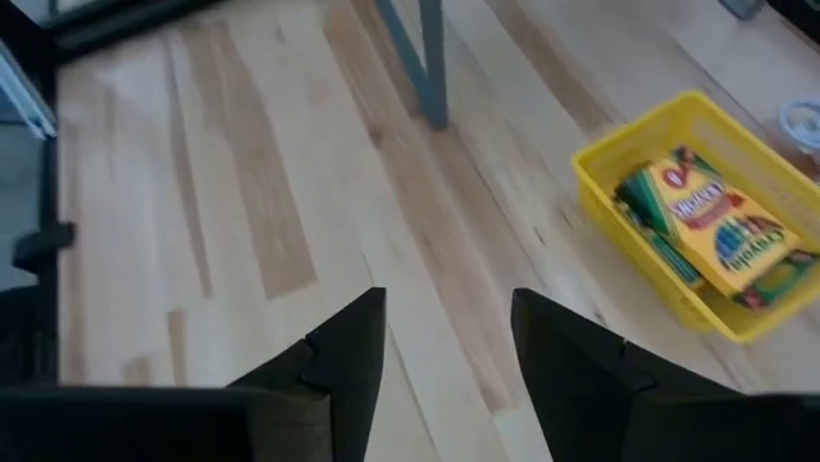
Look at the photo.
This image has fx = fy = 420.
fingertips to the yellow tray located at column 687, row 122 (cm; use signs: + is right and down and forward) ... (20.1, -2.4, 22.9)
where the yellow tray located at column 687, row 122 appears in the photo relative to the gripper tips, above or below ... above
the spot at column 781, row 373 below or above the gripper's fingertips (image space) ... below
